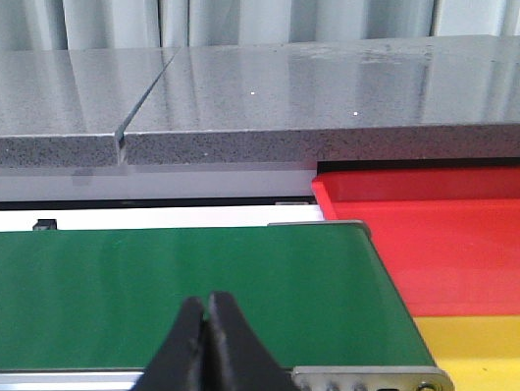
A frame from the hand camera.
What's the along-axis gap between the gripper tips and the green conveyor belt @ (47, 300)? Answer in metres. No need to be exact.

0.17 metres

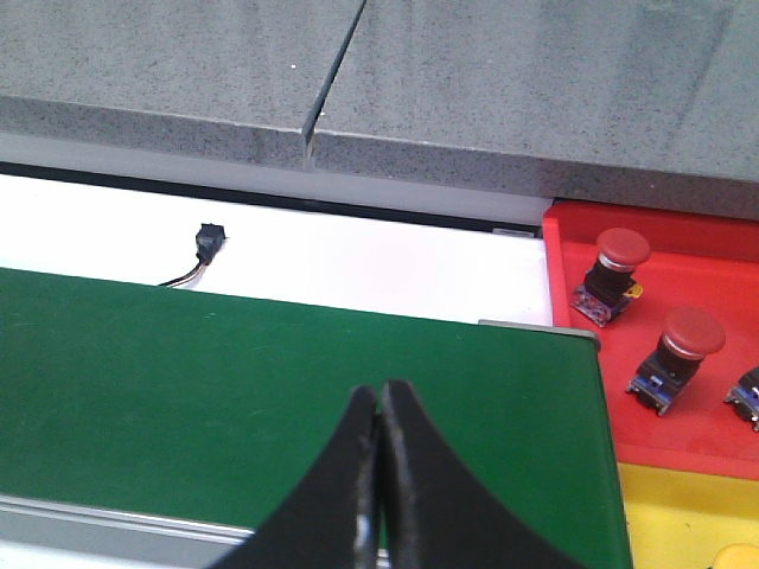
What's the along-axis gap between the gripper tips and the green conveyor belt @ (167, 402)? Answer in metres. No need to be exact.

0.19 metres

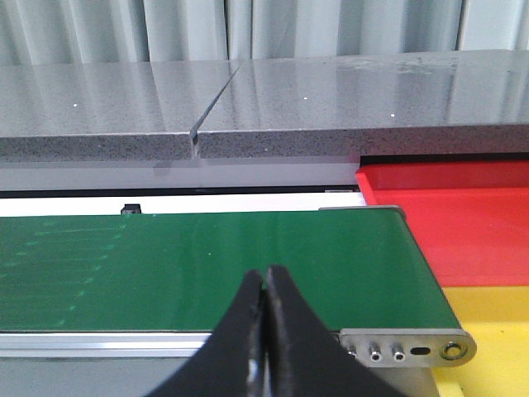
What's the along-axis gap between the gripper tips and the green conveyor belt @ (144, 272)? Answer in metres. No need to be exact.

0.17 metres

